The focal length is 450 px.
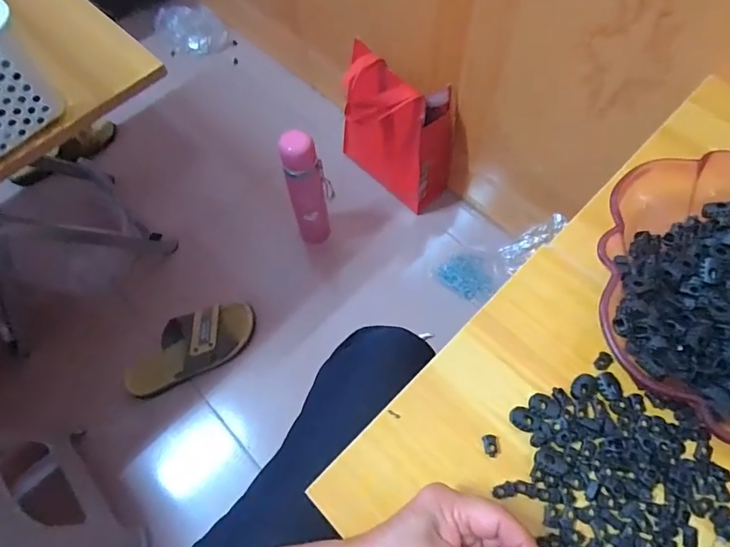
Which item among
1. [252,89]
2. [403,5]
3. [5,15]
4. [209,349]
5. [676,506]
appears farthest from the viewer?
[252,89]

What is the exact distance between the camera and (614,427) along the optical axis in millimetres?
341

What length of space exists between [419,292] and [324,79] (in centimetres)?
55.6

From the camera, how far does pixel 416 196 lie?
0.967m

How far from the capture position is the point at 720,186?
1.264ft

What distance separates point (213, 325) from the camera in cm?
85.9

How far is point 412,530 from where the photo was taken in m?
0.269

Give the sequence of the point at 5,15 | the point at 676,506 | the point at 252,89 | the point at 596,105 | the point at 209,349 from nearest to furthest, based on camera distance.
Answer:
the point at 676,506 → the point at 5,15 → the point at 596,105 → the point at 209,349 → the point at 252,89

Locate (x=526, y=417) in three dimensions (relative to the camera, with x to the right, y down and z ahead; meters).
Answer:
(0.124, 0.111, 0.346)

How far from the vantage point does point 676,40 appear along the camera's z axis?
494 millimetres

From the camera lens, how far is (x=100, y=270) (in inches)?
35.61

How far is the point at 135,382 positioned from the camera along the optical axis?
2.787 feet

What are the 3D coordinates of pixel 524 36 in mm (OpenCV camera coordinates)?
(219, -324, 616)

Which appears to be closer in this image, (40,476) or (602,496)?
(602,496)

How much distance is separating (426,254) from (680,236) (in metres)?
0.597

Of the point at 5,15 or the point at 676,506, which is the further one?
the point at 5,15

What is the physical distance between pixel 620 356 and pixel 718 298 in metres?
0.109

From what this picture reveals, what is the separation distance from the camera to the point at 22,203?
985 mm

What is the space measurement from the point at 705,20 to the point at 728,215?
0.761ft

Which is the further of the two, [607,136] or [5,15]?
[607,136]

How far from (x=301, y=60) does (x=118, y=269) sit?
639 millimetres

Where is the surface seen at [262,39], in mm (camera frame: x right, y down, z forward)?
(-270, -617, 1187)

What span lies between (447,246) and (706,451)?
2.193 ft
